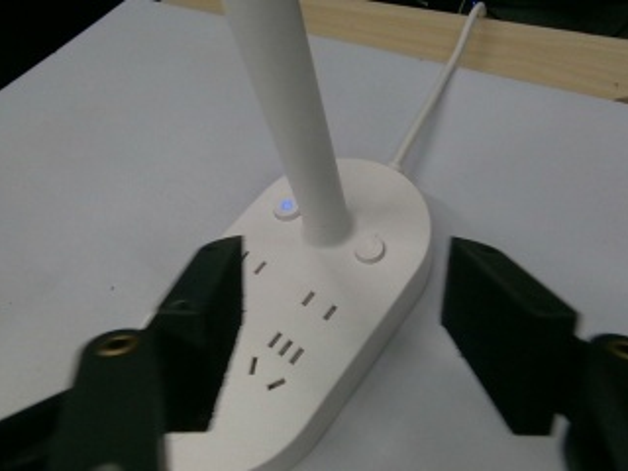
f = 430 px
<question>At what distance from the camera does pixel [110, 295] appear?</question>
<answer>The photo places pixel [110, 295] at a depth of 10.3 inches.</answer>
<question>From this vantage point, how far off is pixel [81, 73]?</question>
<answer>Seen from the camera, pixel [81, 73] lies at a depth of 17.4 inches.</answer>
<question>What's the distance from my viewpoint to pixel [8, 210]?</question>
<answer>By my estimate, pixel [8, 210] is 13.2 inches from the camera.</answer>
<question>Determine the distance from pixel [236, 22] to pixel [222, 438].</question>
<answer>A straight line from pixel [236, 22] to pixel [222, 438] would be 5.9 inches long.</answer>
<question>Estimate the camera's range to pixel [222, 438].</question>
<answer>Relative to the camera, pixel [222, 438] sits at a depth of 6.6 inches.</answer>
